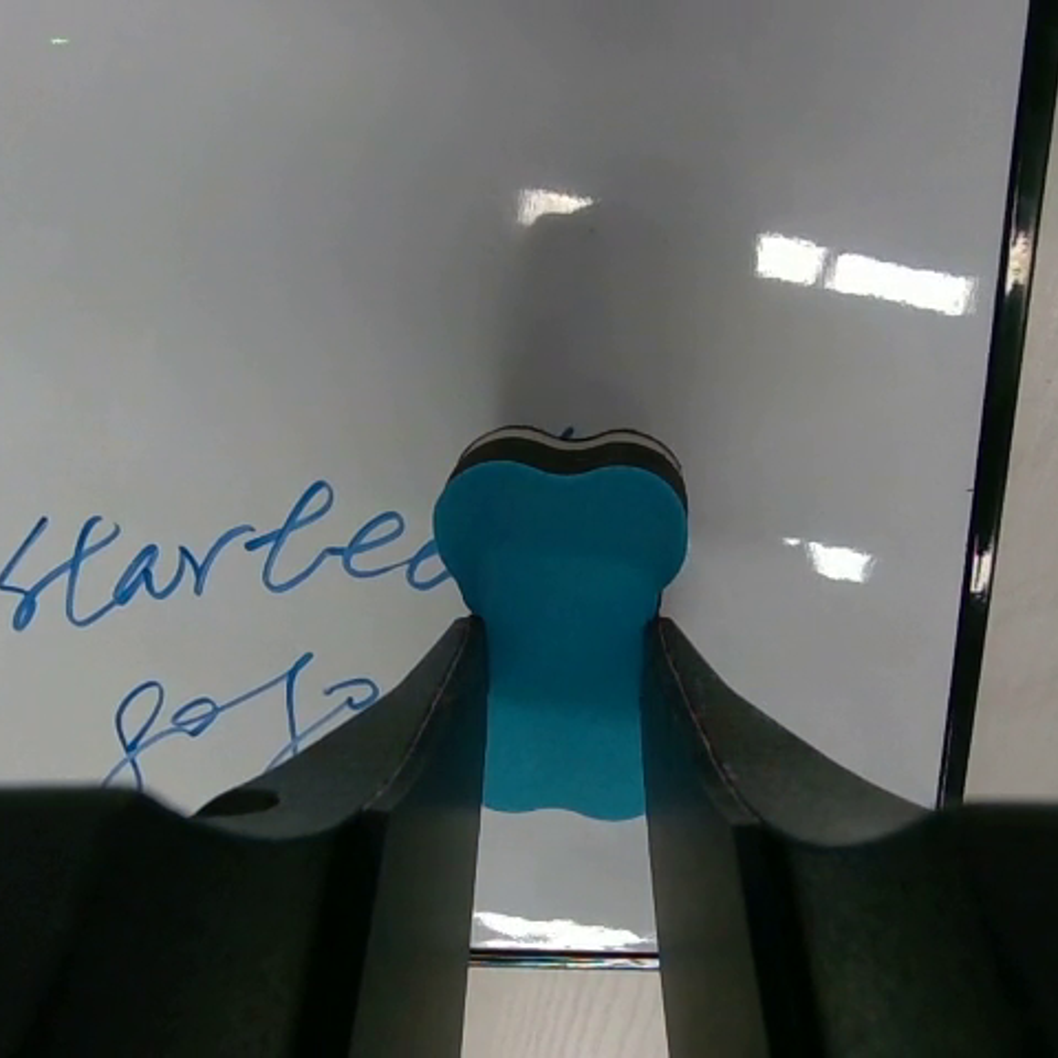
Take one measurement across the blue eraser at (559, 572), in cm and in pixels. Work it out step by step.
Real span ≈ 6.8 cm
Edge pixels: (554, 806), (563, 436)
Span in the image = √((563 − 554)² + (806 − 436)²) = 370 px
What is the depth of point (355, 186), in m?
0.158
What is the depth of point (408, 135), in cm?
15.4
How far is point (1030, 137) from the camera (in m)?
0.144
